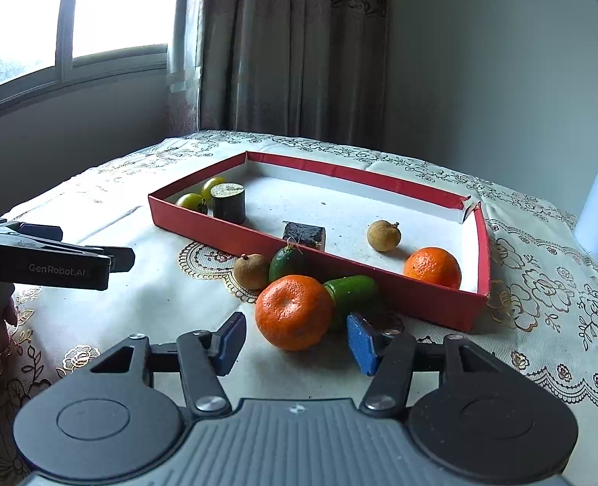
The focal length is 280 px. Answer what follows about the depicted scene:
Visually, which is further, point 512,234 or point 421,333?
point 512,234

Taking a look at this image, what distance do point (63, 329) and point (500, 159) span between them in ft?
3.947

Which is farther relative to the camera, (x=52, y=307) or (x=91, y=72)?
(x=91, y=72)

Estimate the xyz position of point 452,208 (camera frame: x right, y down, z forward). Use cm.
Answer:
(18.3, -4.2, 30.9)

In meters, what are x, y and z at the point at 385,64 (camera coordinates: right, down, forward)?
(0.386, -0.796, 1.070)

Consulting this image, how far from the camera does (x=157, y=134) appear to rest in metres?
0.812

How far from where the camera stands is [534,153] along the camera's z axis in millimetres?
723

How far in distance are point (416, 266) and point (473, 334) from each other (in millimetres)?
68

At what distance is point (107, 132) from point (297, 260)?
2.847 ft

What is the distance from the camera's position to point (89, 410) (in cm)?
4.3

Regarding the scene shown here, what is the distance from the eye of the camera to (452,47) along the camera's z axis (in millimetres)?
817

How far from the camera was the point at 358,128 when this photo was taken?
3.901 ft

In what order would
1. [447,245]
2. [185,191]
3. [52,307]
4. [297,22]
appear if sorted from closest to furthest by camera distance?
[52,307] < [447,245] < [185,191] < [297,22]

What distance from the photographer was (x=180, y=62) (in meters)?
0.682

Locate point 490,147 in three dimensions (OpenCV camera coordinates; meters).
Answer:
(0.711, -0.358, 0.860)

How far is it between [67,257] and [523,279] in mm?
369

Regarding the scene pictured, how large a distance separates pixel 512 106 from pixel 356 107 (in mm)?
648

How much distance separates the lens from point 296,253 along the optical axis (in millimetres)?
186

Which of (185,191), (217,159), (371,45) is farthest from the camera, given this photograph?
(371,45)

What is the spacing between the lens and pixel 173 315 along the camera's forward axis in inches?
7.05

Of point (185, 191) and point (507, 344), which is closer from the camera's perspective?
point (507, 344)

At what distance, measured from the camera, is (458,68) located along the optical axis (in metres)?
0.841

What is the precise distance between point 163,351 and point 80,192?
422 millimetres
